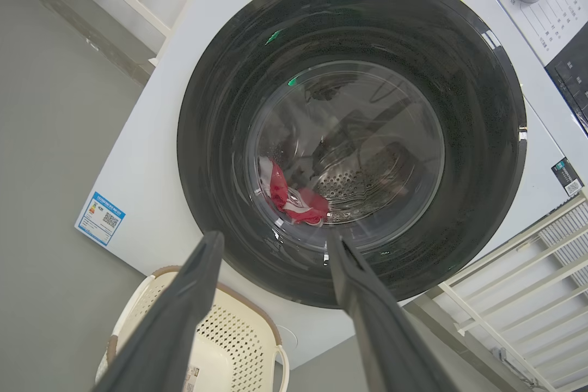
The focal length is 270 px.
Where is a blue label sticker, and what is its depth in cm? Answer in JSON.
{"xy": [102, 216], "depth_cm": 45.0}
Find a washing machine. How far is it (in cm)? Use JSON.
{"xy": [376, 118], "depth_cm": 37.2}
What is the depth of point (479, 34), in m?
0.26
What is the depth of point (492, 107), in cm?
29.2
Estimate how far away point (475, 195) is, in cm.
33.8
